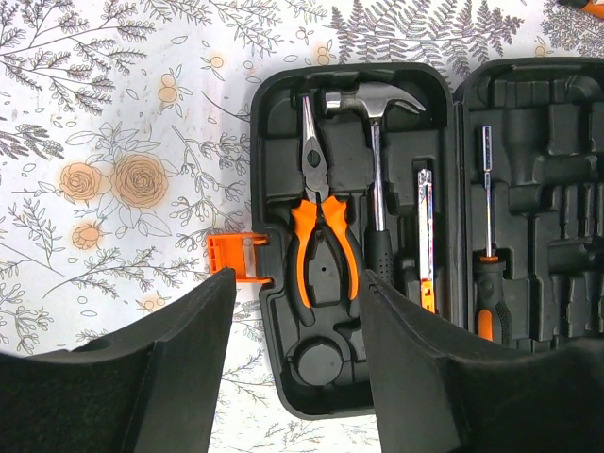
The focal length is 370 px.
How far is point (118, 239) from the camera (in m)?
0.267
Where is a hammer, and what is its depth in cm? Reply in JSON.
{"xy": [372, 98], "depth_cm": 25.6}
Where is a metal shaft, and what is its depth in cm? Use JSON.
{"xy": [378, 184], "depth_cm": 26.5}
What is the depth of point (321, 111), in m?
0.258
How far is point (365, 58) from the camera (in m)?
0.276
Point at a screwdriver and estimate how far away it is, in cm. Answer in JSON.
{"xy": [494, 321], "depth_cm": 28.4}
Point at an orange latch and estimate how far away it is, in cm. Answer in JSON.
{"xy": [231, 250], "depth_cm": 26.9}
